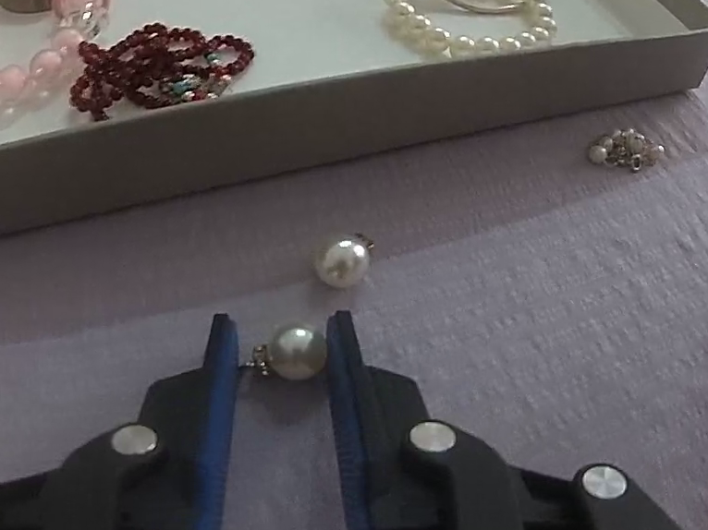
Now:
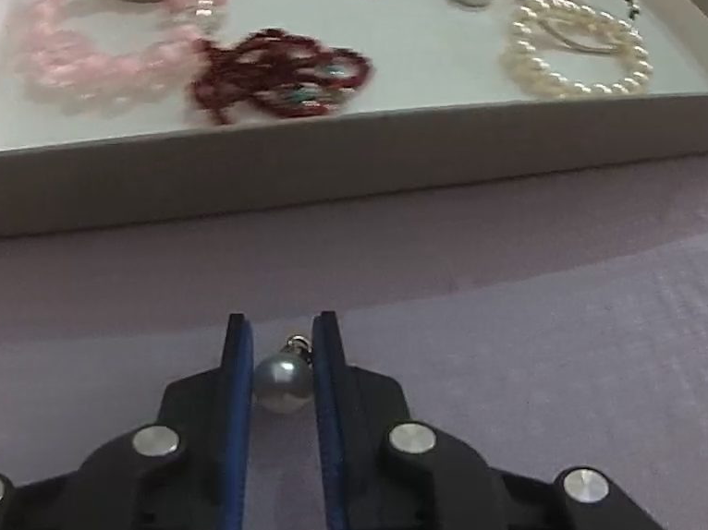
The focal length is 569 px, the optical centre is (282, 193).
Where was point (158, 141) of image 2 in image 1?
[33, 145]
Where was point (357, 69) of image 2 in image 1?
[237, 55]
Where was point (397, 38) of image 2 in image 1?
[286, 19]
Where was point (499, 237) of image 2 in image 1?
[390, 210]
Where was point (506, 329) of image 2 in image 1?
[400, 304]
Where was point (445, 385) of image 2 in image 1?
hidden
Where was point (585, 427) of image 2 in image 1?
[496, 401]
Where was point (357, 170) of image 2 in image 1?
[230, 156]
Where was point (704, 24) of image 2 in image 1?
out of view
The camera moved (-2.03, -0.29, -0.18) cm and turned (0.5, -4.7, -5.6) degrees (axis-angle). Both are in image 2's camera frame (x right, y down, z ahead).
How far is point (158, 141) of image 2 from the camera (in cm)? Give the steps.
In image 1: (33, 145)
Lens distortion: too large to triangulate
Depth: about 12.9 cm
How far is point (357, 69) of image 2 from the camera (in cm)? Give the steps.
In image 1: (237, 55)
Lens distortion: small
With the camera's turn undone = (237, 55) rotated by (-0.5, 4.7, 5.6) degrees = (297, 59)
Parallax in x = 297 - 357 = -60 px
Pixels from centre = 297 - 282 = 15 px
Depth = (focal length * move right - pixels from centre * move ahead) / parallax = (569 * (-2.03) - 15 * (-0.18)) / (-60) = (-1155.07 - (-2.7)) / (-60) = -1152.37 / (-60) = 19.2 cm
